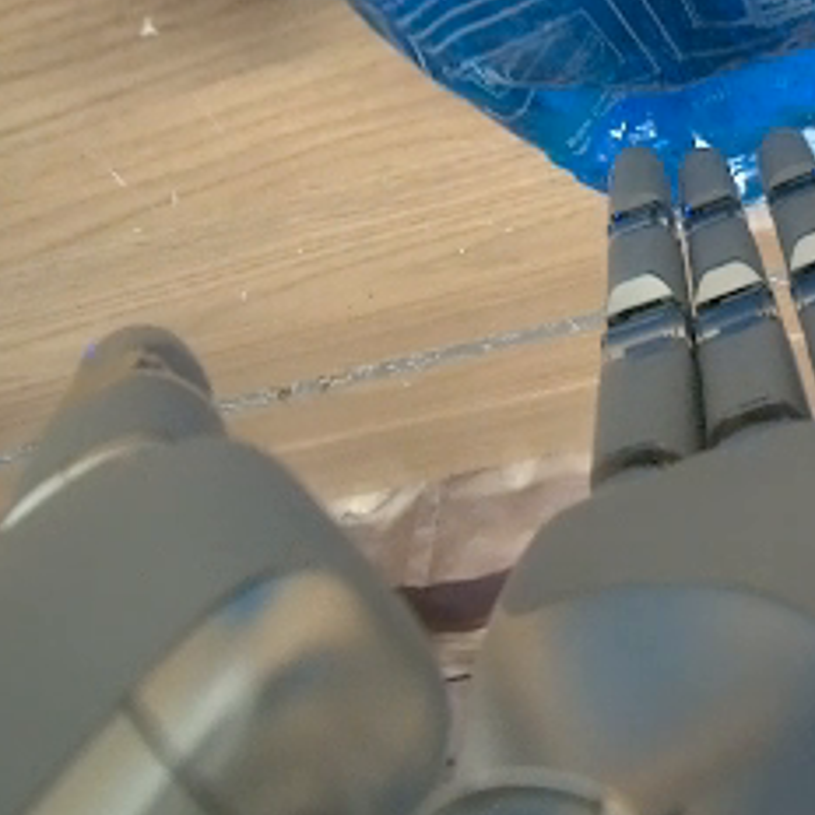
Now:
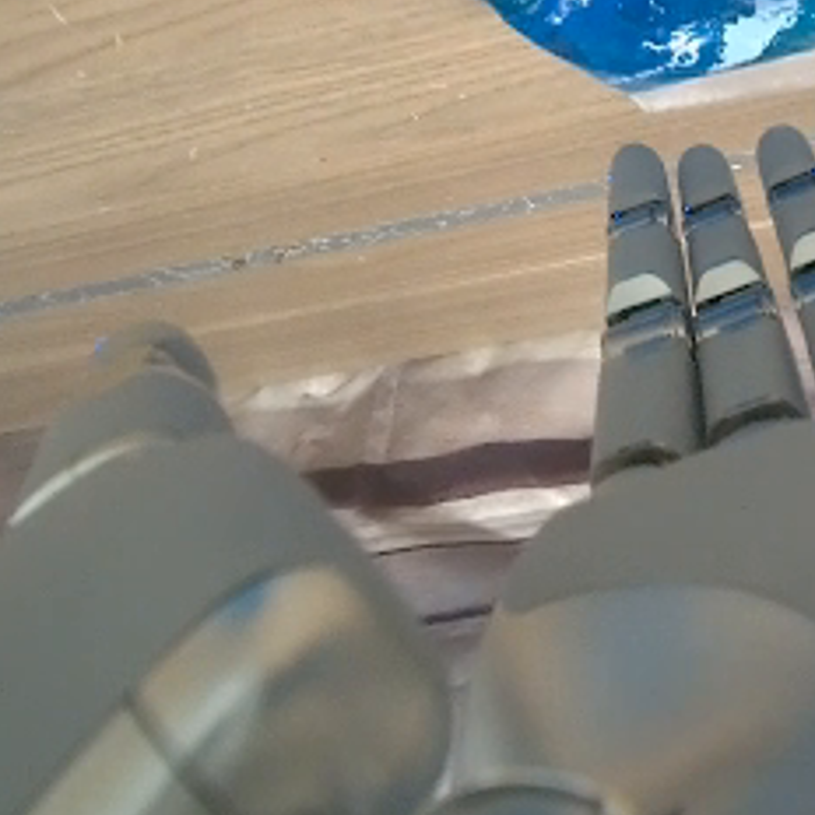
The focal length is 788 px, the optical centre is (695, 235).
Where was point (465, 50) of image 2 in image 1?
[512, 188]
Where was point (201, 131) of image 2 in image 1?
[252, 275]
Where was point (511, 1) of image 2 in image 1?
[558, 145]
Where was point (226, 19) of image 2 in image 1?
[279, 173]
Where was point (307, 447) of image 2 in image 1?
hidden
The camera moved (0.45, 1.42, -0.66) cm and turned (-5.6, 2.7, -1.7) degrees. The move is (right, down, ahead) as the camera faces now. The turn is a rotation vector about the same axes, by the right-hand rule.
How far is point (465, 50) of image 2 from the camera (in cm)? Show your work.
Match in image 1: (512, 188)
Lens distortion: small, but non-square pixels can throw off triangulation
Estimated depth: about 24.7 cm
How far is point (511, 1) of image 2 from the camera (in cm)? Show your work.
Match in image 1: (558, 145)
Lens distortion: small, but non-square pixels can throw off triangulation
Estimated depth: about 20.1 cm
